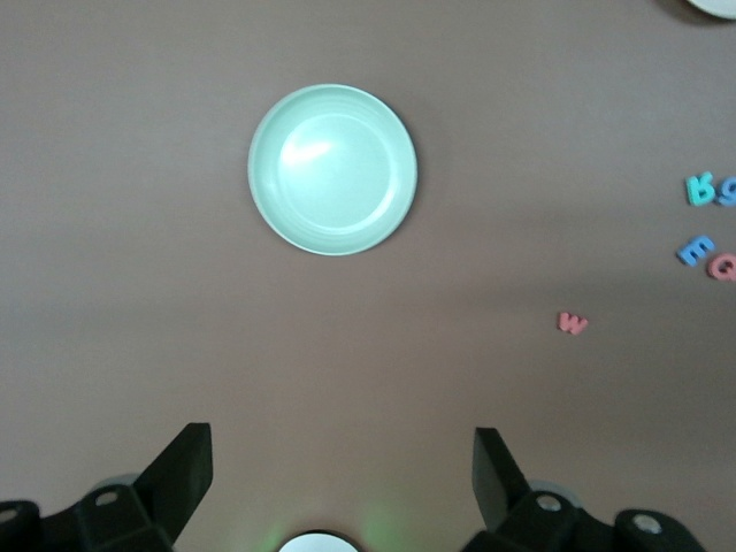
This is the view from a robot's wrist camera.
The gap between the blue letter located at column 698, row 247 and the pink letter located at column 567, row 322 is 136 millimetres.
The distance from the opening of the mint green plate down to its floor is 19 millimetres.
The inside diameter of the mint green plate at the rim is 190 millimetres.
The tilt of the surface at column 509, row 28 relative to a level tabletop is 0 degrees.
